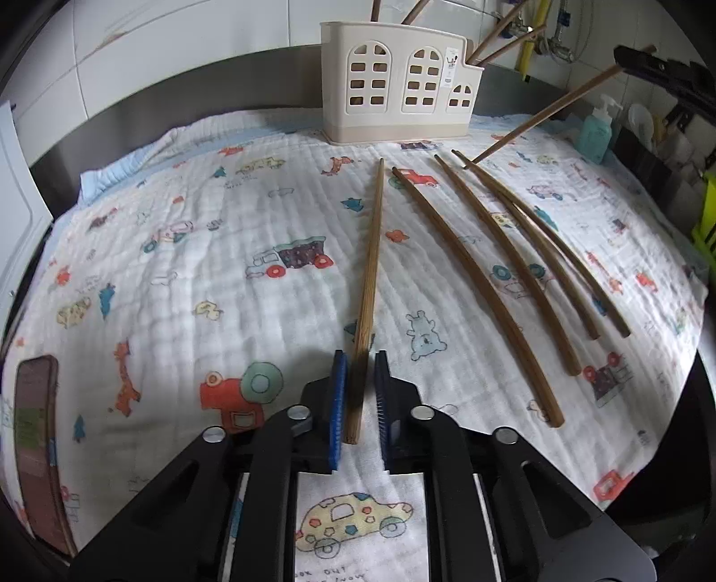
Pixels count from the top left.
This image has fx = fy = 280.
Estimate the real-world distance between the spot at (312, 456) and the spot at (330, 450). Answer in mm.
5 mm
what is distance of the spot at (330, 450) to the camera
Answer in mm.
67 mm
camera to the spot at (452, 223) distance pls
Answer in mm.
195 mm
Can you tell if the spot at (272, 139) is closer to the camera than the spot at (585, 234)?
no
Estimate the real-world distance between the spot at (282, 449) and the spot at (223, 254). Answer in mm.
144 mm
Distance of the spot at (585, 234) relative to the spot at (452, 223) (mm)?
158 mm
